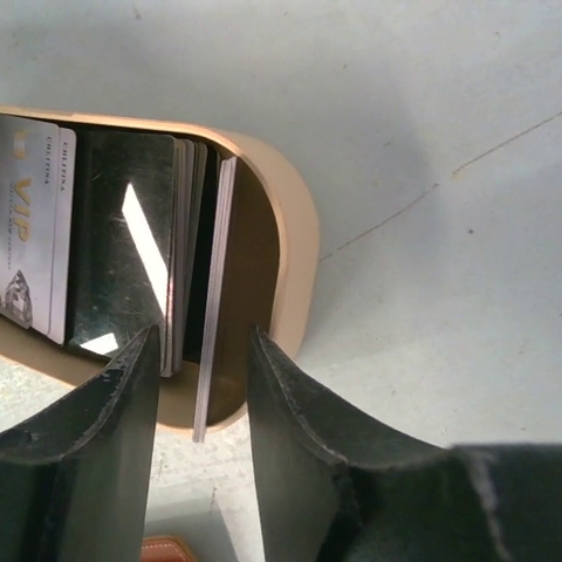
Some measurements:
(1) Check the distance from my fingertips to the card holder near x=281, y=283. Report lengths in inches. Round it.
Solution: 1 inch from the fingertips.
